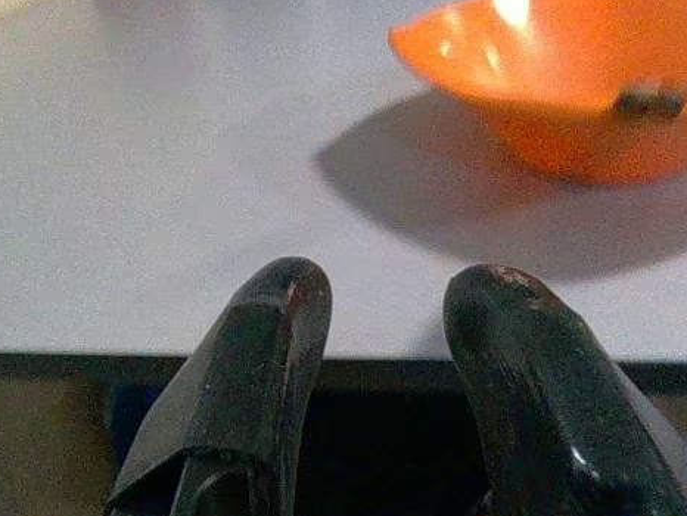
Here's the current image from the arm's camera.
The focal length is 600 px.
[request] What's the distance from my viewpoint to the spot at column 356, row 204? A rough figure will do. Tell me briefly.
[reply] Depth: 28 centimeters.
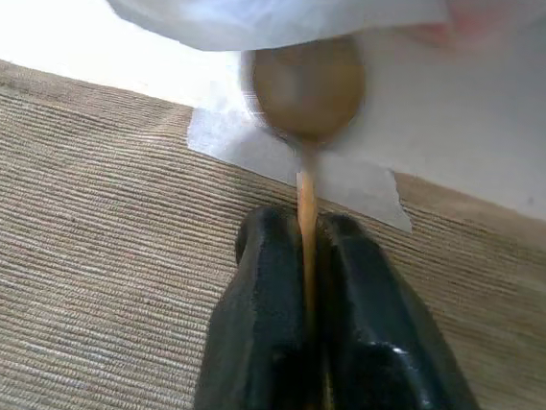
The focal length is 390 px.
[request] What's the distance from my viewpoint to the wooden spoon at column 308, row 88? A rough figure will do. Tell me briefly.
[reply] Depth: 12 centimeters.
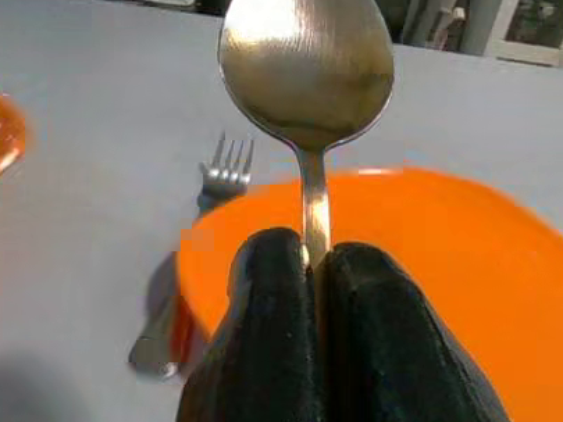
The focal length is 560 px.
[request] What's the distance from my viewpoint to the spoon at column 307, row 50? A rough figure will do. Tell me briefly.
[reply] Depth: 13 centimeters.
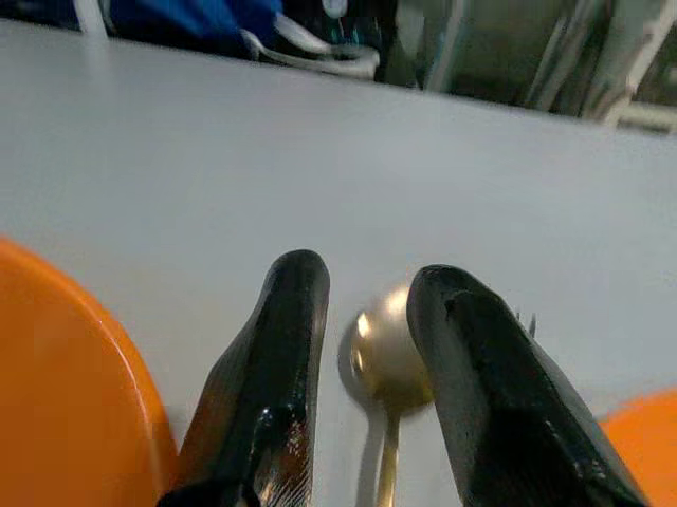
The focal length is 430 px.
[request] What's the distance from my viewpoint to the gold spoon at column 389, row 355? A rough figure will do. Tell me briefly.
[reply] Depth: 16 centimeters.
